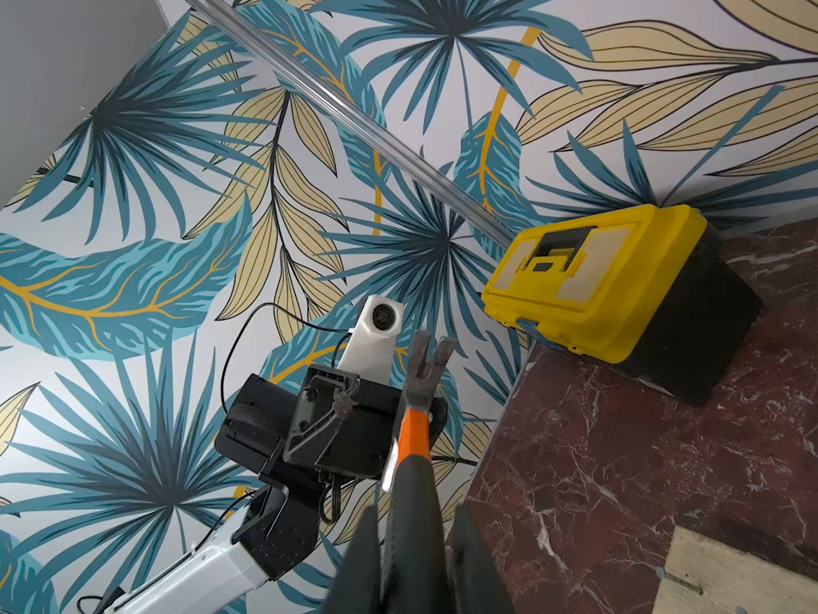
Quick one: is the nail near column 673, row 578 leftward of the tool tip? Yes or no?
No
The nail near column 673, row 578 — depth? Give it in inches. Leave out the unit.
13.0
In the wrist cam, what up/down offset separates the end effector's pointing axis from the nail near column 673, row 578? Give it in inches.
10.1 down
